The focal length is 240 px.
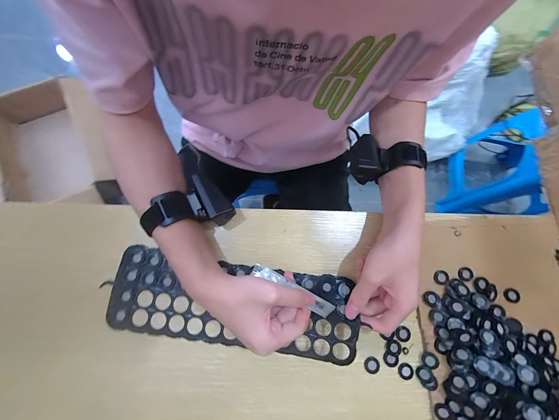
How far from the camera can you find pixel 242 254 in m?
0.31

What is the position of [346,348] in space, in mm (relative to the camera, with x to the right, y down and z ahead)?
(83, 173, 297)

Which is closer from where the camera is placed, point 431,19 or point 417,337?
point 431,19

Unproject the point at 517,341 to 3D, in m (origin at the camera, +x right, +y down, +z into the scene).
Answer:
(0.290, 0.160, 0.289)

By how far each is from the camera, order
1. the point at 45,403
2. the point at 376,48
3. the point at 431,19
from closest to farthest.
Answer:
the point at 431,19 < the point at 376,48 < the point at 45,403

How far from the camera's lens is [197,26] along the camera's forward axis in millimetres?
214

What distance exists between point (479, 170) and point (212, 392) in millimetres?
1473

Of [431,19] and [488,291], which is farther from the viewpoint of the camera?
[488,291]

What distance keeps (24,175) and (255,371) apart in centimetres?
123.2

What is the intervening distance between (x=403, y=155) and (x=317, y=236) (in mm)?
154

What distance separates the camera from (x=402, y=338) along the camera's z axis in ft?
1.00

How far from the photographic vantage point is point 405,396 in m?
0.29

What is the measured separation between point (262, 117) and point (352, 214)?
0.20m

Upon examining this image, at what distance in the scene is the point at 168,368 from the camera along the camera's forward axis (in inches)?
11.29

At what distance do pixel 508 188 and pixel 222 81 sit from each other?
102.3 centimetres

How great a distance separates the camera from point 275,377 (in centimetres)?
28.8

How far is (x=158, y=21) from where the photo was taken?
22.2 centimetres

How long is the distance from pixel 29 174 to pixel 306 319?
1282mm

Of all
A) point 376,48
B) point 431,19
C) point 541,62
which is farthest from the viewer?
point 541,62

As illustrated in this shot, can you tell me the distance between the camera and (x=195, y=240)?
10.54 inches

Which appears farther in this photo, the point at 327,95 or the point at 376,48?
the point at 327,95

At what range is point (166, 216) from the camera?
0.851 ft

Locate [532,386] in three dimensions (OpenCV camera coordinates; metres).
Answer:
(0.280, 0.194, 0.262)
